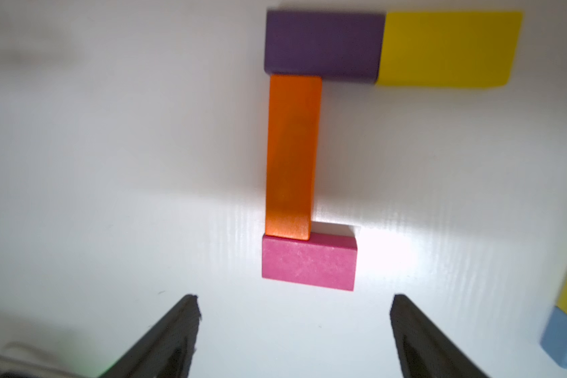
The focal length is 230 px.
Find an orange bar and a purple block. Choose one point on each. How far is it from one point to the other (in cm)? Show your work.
Orange bar: at (294, 95), depth: about 12.3 cm
Purple block: at (325, 45), depth: about 11.8 cm
Gap across the image: about 2.8 cm
Depth gap = 12.3 - 11.8 = 0.5 cm
Straight-line distance = sqrt(gap across the image^2 + depth gap^2) = sqrt(2.8^2 + 0.5^2) = 2.8 cm
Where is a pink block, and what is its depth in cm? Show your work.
Location: (316, 262)
Opposite edges: (262, 254), (355, 264)
Size in pixels = sqrt((355 - 262)^2 + (264 - 254)^2) = 94 px
True size: about 5.8 cm
Depth = focal length * true size / size in pixels = 230 * 5.8 / 94 = 14.2 cm
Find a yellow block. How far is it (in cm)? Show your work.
Location: (442, 49)
Opposite edges: (382, 49), (515, 49)
Size in pixels = 515 - 382 = 133 px
True size: about 6.2 cm
Depth = focal length * true size / size in pixels = 230 * 6.2 / 133 = 10.7 cm
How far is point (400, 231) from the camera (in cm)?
14.2
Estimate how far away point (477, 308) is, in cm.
14.3
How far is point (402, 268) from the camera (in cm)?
14.6
